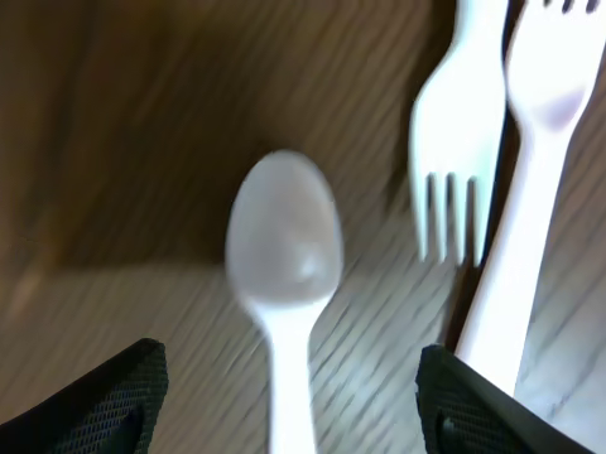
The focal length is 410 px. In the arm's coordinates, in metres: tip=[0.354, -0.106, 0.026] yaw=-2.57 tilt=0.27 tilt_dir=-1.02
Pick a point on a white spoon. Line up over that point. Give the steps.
White spoon: pixel (284, 246)
Going straight down, the gripper lands at: (288, 319)
Gap right in the picture: about -0.002 m
Gap up in the picture: about 0.023 m
Picture right, in the arm's axes = (cos(yaw), sin(yaw)) = (cos(-2.57), sin(-2.57)) = (-0.841, -0.541)
Picture up, in the arm's axes = (-sin(yaw), cos(yaw)) = (0.541, -0.841)
Move = gap right * picture right + gap up * picture up = -0.002 * (-0.841, -0.541) + 0.023 * (0.541, -0.841) = (0.014, -0.018) m
Goal = tip + move = (0.354, -0.106) + (0.014, -0.018) = (0.368, -0.124) m
Distance to move = sqrt(0.014^2 + (-0.018)^2) = 0.023 m
Lined up before the move (within 0.02 m)? 0.023 >= 0.02, so no
